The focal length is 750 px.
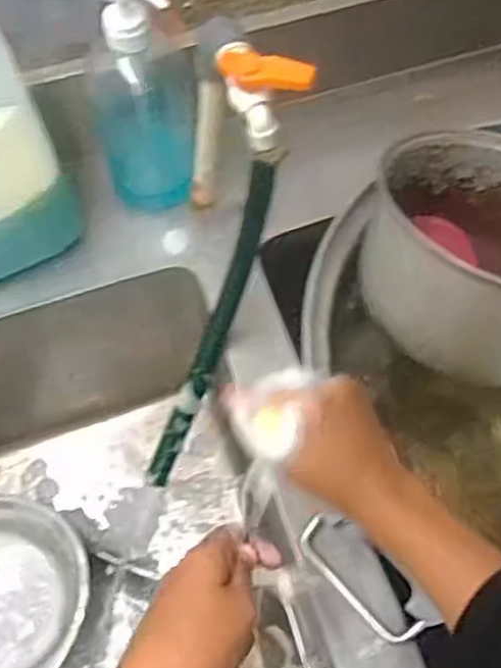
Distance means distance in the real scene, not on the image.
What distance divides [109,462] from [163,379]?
18.1cm

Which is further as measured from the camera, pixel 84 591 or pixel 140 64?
pixel 84 591

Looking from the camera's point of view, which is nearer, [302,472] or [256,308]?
[302,472]

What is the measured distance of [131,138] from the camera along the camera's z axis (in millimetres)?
710

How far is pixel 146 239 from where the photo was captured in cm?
74.6

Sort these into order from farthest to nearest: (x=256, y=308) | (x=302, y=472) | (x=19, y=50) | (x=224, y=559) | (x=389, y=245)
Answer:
(x=19, y=50) > (x=256, y=308) > (x=389, y=245) > (x=302, y=472) > (x=224, y=559)

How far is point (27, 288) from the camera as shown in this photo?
2.410 ft

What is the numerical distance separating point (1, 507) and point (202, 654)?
54.4 centimetres

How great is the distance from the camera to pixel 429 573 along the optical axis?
444 millimetres

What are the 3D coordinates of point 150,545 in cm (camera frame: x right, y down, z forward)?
(-11.6, 24.5, 90.2)

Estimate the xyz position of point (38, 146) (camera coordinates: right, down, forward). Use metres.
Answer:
(-0.181, -0.161, 0.641)

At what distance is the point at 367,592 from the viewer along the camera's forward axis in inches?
23.15

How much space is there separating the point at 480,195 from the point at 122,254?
0.369 m

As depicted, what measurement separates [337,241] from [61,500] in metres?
0.500

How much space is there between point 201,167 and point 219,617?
42.5cm

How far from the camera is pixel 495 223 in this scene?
76.7 cm

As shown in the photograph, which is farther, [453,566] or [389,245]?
[389,245]

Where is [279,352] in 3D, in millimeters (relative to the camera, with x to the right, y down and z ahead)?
(26, 16, 689)

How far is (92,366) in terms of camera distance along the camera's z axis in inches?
33.92

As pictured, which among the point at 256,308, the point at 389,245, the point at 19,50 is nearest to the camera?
the point at 389,245

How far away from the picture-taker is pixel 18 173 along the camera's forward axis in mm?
633

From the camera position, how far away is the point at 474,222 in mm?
787

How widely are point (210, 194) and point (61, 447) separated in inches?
17.39
